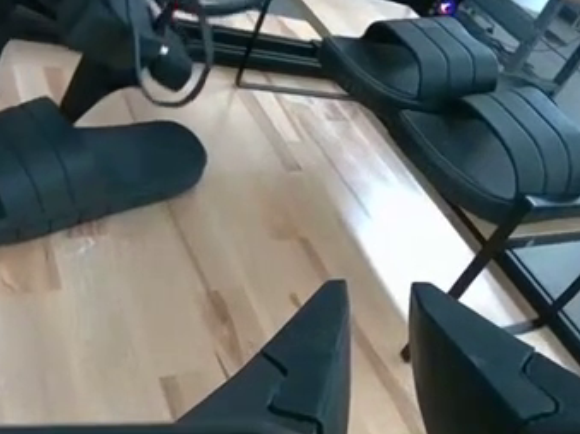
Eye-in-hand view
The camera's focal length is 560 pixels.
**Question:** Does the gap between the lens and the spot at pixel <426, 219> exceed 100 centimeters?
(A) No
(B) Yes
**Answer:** (A) No

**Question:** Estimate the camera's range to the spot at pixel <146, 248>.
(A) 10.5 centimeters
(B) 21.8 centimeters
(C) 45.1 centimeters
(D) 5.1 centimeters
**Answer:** (C) 45.1 centimeters

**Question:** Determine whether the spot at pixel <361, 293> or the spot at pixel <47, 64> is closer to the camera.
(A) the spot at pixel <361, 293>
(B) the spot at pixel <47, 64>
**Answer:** (A) the spot at pixel <361, 293>

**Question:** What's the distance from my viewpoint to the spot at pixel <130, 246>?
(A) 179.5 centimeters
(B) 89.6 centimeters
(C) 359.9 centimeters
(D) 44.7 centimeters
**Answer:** (D) 44.7 centimeters

